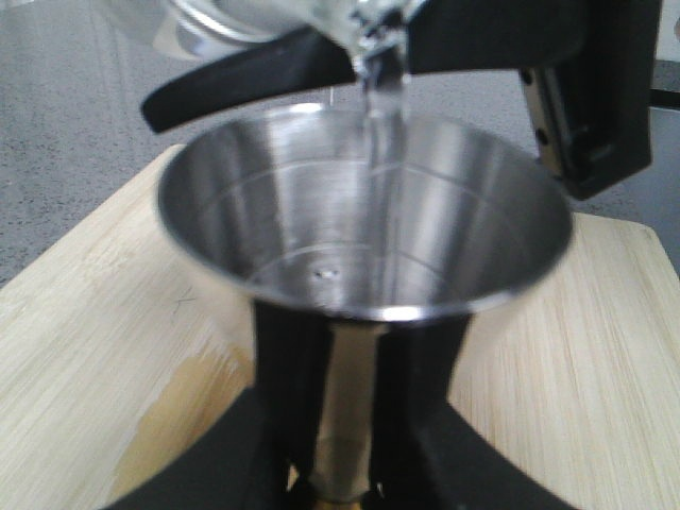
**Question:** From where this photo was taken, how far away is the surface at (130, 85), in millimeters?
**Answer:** 442 millimeters

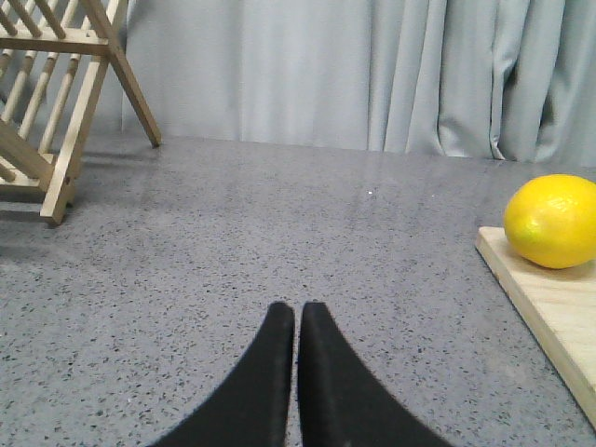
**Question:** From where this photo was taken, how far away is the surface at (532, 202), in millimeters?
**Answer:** 311 millimeters

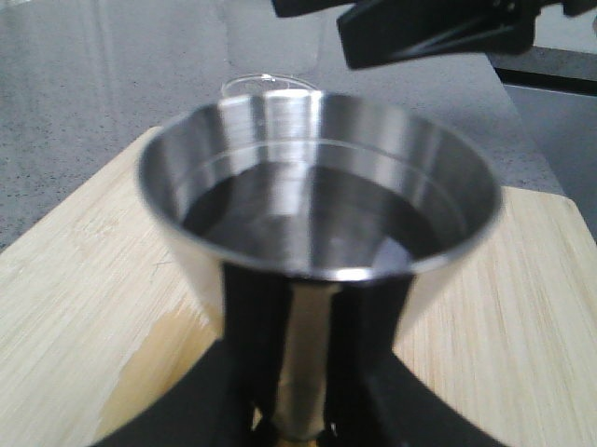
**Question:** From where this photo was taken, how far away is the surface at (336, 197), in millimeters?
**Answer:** 88 millimeters

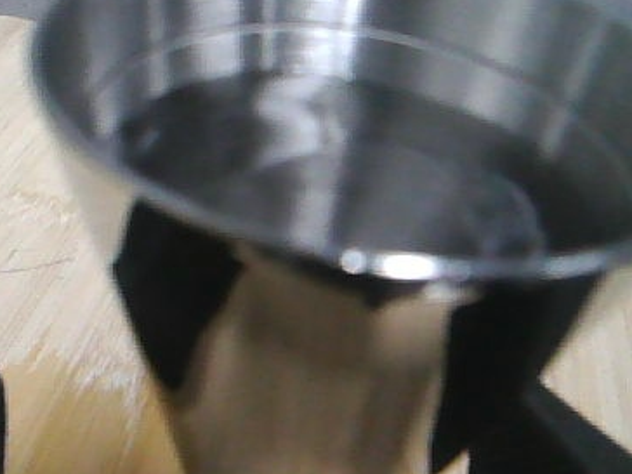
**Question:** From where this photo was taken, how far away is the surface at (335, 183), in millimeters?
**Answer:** 95 millimeters

